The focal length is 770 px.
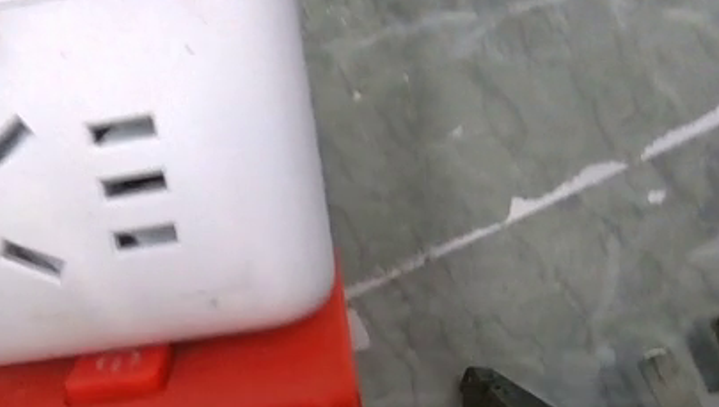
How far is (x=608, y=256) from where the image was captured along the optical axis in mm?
152

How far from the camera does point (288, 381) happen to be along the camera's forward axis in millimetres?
85

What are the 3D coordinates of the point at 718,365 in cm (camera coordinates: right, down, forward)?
(7.0, 3.2, 15.6)

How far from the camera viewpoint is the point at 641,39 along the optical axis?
14.9 centimetres

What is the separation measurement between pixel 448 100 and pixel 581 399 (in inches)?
2.53

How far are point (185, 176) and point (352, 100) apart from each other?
63 mm

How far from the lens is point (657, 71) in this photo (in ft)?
0.49

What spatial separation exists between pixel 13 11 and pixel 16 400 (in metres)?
0.04

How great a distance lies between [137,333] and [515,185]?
84mm

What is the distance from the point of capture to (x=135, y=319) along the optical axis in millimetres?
90

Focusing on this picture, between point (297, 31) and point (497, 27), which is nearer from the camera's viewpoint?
point (297, 31)

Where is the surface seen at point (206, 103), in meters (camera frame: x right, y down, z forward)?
(-0.017, -0.011, 0.088)

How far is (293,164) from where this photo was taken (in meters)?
0.09

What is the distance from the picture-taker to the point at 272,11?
0.292ft

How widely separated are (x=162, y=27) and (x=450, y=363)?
93 millimetres

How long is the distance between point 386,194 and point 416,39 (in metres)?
0.03

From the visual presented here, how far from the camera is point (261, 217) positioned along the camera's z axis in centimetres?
9.1

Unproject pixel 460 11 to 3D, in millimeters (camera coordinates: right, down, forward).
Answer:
(18, -34, 146)

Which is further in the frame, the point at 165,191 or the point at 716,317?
the point at 716,317

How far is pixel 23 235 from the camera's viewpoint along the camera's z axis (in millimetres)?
87
